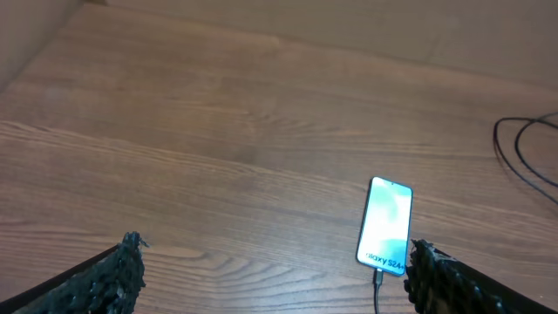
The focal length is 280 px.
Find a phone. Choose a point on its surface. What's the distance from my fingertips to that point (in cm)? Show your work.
Where the fingertips would meet: pixel (277, 257), depth ≈ 9.5 cm
Phone: pixel (386, 222), depth ≈ 47.1 cm
Ahead = object depth − fingertip depth = 47.1 − 9.5 = 37.6 cm
Right of the fingertips ≈ 17.9 cm
Down from the fingertips ≈ 7.5 cm
Total distance = √(ahead² + right² + down²) = √(37.6² + 17.9² + 7.5²) = 42.3 cm
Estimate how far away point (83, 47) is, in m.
0.621
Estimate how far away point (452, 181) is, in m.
0.534
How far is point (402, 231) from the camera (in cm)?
46.5
